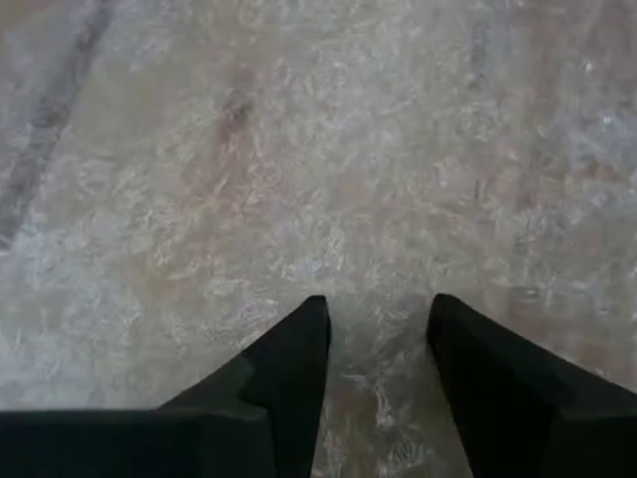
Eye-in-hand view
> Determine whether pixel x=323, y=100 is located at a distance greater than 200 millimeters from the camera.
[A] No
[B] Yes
A
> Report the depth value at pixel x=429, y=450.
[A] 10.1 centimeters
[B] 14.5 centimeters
A
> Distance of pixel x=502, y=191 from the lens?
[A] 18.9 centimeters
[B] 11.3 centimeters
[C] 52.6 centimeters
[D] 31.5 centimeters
B
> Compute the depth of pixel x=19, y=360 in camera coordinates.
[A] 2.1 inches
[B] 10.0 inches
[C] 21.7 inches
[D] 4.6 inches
D
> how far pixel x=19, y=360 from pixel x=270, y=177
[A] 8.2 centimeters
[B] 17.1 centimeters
A
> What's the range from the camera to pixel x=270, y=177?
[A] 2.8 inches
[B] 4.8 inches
B
